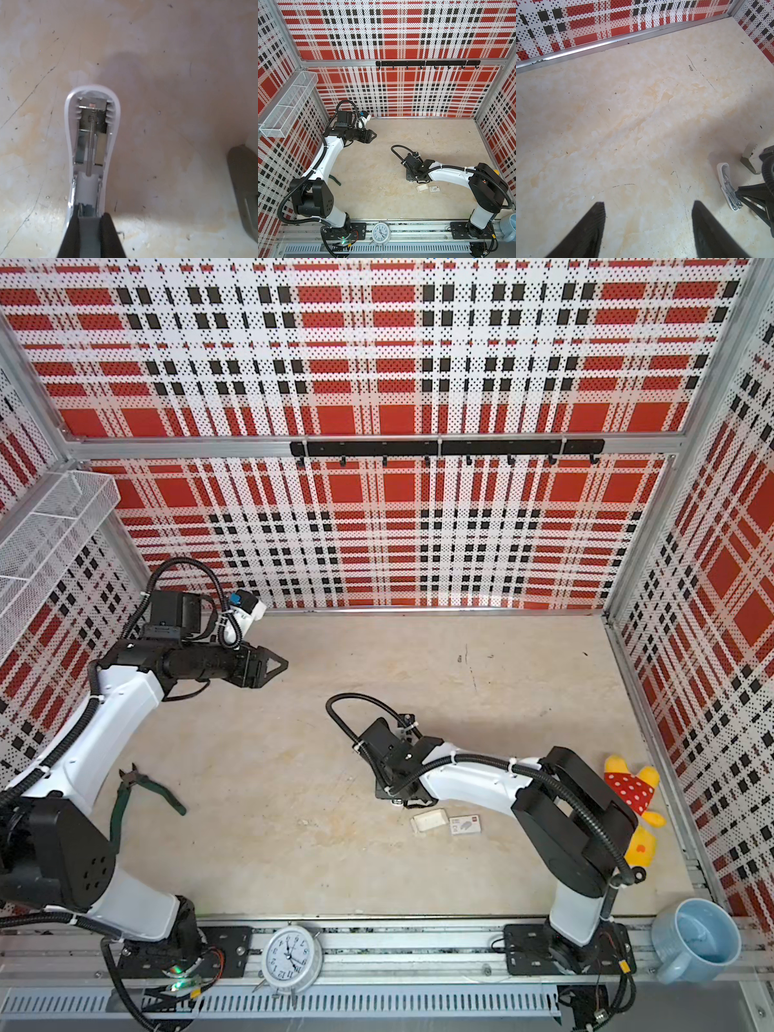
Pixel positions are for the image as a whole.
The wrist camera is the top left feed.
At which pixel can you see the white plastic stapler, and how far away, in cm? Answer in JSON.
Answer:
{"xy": [91, 125], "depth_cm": 9.6}

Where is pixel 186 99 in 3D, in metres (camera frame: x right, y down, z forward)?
(0.036, -0.019, 0.127)

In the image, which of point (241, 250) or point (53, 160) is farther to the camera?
point (241, 250)

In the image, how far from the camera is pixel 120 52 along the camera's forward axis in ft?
0.391

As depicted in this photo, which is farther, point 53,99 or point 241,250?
point 241,250

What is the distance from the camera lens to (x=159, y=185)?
0.128 meters

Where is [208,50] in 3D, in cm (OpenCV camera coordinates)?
(4.8, -4.7, 12.6)

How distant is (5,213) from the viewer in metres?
0.114

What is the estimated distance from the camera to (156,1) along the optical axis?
12.0cm

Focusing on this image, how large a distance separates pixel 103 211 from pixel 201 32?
0.125m

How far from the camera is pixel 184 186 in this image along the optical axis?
0.130 metres

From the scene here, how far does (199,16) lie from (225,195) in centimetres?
11.1

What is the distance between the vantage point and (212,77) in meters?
0.128

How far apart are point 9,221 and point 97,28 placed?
0.146 m

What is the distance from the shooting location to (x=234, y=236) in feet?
0.448

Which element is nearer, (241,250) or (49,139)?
(49,139)

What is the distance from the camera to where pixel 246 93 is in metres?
0.131
